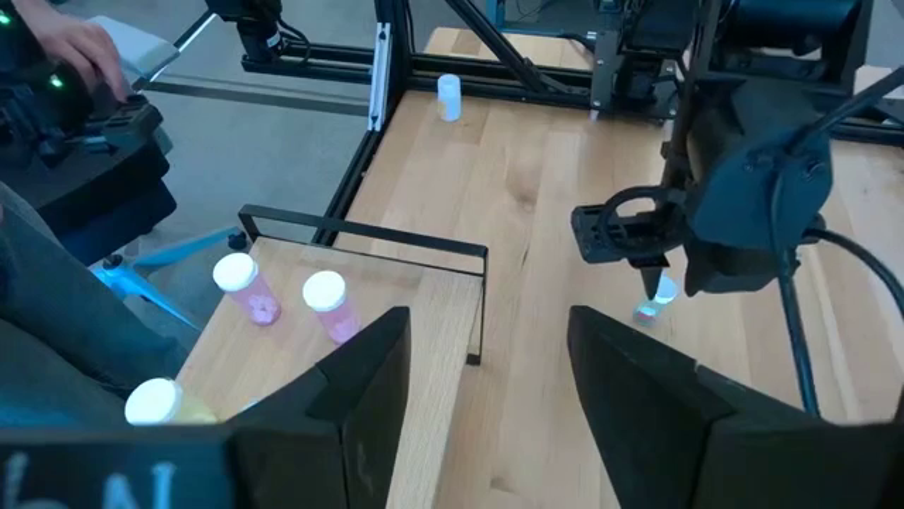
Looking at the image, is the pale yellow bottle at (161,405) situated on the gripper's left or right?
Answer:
Left
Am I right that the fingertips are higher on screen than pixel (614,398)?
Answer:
Yes
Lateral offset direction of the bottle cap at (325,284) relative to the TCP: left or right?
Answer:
Left
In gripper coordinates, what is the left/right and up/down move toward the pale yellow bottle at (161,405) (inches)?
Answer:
6.7 inches to the left, then 4.4 inches down
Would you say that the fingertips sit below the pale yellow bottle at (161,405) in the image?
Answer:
No
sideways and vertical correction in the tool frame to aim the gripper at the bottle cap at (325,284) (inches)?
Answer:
3.6 inches to the left, then 2.7 inches down
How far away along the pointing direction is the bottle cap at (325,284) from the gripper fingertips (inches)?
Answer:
6.6 inches
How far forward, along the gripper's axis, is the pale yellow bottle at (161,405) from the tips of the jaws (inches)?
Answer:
4.2 inches
